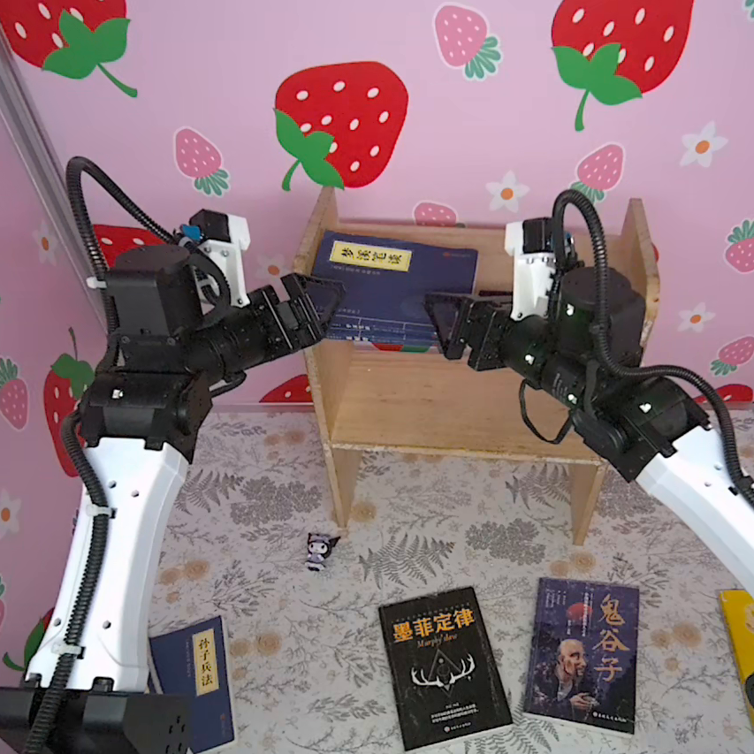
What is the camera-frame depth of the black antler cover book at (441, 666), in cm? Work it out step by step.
Real size ≈ 15.2 cm
Edge pixels: (388, 680), (494, 653)
Size in pixels = √((494 - 388)² + (680 - 653)²) = 109 px
Focal length ≈ 650 px
Distance = focal length × real size / size in pixels = 650 × 15.2 / 109 = 90.6 cm
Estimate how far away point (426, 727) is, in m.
0.85
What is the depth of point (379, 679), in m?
0.91
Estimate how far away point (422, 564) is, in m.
1.03
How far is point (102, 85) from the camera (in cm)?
83.6
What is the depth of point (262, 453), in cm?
118.0
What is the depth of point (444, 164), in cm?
93.5
